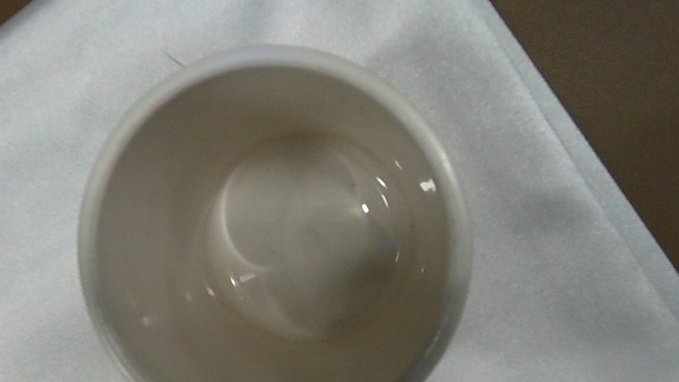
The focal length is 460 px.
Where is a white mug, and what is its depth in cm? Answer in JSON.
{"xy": [275, 235], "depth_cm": 16.9}
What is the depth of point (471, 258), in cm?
17.7
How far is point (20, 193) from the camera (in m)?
0.211
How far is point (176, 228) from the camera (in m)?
0.148
